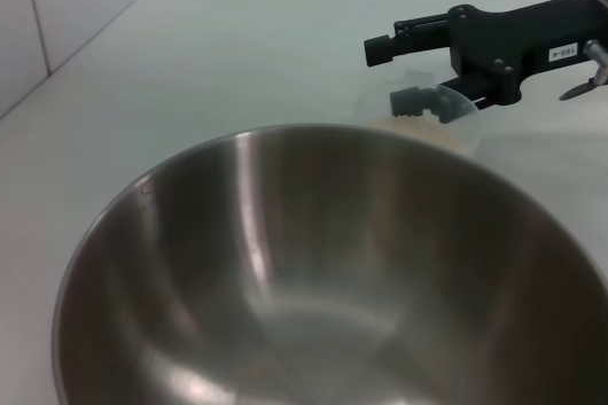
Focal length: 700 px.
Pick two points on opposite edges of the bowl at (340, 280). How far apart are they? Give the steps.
True span ≈ 22.8 cm
Opposite edges: (70, 265), (593, 265)
Span in the image = 593 - 70 = 523 px
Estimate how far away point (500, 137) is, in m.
0.500
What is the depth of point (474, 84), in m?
0.427
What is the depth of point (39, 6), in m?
0.539
